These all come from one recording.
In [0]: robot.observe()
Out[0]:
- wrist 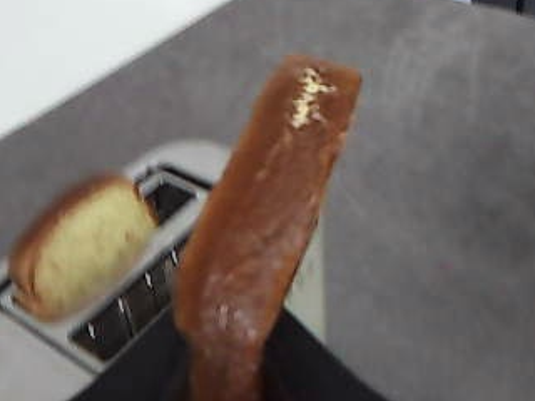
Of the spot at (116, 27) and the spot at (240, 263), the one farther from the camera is the spot at (116, 27).
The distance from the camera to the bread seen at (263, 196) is 4 inches.
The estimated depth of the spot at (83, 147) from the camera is 35 inches.
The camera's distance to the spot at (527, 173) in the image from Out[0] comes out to 31 inches.
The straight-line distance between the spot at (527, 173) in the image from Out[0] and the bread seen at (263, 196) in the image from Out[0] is 29 inches.
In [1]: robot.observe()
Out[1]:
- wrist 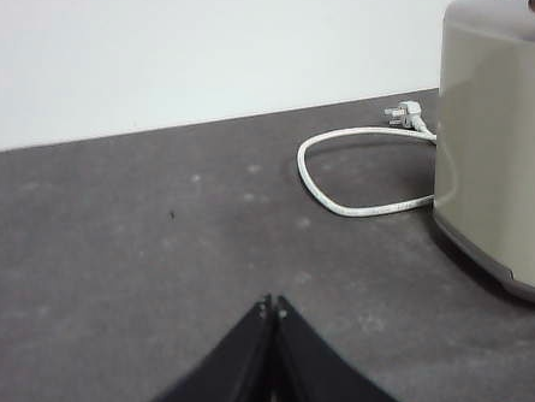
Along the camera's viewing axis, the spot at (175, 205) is 22 inches out.
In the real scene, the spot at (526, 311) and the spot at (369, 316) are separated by 4 inches, point to point.
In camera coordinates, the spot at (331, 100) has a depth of 32 inches.
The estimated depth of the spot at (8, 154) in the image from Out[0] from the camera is 35 inches.
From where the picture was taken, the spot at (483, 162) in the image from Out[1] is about 14 inches away.
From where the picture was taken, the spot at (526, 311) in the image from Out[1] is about 14 inches away.
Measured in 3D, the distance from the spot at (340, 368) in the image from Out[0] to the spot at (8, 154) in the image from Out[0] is 33 inches.
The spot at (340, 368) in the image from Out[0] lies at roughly 4 inches from the camera.
